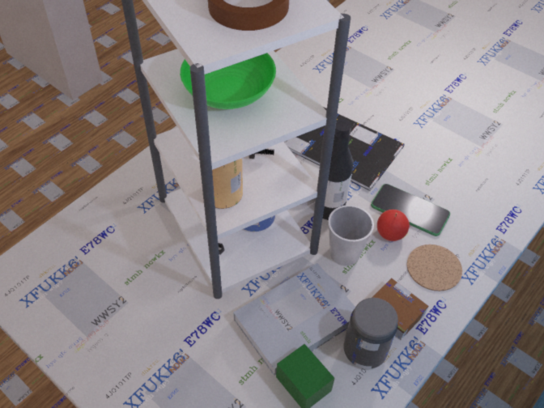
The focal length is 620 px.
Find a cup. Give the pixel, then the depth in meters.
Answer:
(349, 228), 1.171 meters

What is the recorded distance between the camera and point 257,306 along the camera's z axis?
1079 millimetres

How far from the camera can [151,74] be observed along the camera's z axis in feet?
3.154

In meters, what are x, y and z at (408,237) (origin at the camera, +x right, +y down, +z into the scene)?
(0.261, 0.064, 1.211)

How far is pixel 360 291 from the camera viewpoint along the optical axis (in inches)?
44.63

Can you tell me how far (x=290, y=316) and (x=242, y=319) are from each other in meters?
0.082

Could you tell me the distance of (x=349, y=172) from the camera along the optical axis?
1135 mm

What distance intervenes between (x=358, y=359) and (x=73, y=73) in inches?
77.08

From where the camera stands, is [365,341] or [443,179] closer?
[365,341]

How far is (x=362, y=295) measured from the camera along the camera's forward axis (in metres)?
1.129

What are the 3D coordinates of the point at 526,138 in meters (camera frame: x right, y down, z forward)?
(0.552, -0.143, 1.383)

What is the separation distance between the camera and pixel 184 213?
121.9 cm

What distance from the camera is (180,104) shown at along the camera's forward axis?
3.024 ft

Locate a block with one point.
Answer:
[304, 376]

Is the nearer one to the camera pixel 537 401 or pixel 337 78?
pixel 337 78

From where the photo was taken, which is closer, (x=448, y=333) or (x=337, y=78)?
(x=337, y=78)

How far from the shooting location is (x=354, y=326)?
972 mm

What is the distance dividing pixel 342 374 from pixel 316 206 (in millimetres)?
281

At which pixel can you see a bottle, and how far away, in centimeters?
[339,169], 111.9 centimeters

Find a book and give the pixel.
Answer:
(295, 316)

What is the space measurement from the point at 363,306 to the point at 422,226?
0.989 feet
